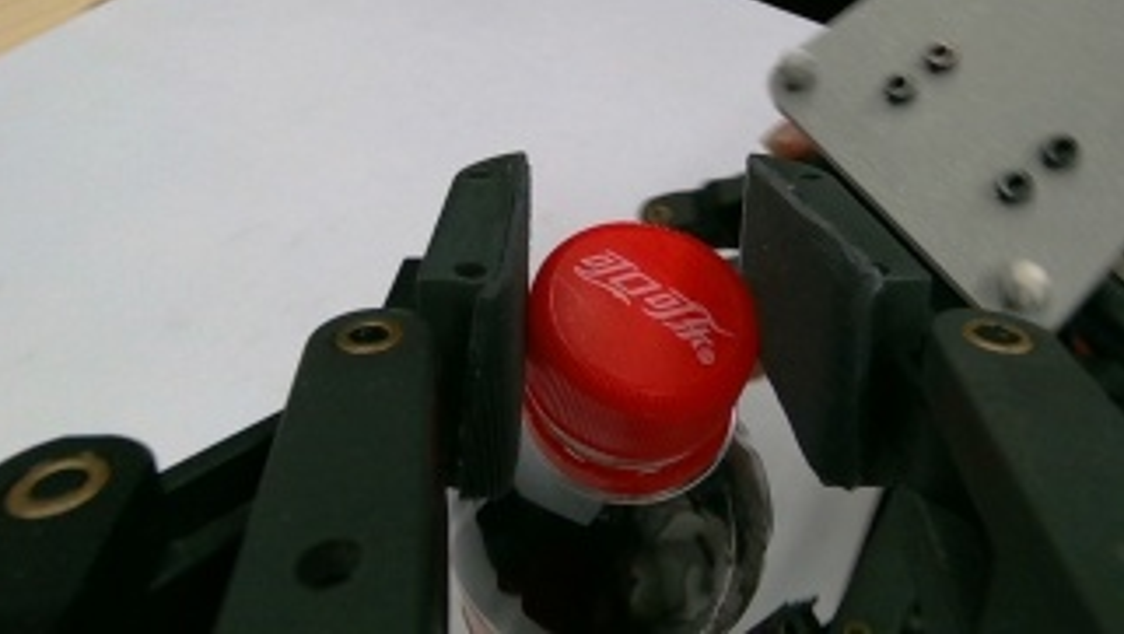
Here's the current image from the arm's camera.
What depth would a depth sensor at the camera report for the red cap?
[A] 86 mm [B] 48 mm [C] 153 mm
[A] 86 mm
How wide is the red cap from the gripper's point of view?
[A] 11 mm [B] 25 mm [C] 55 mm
[B] 25 mm
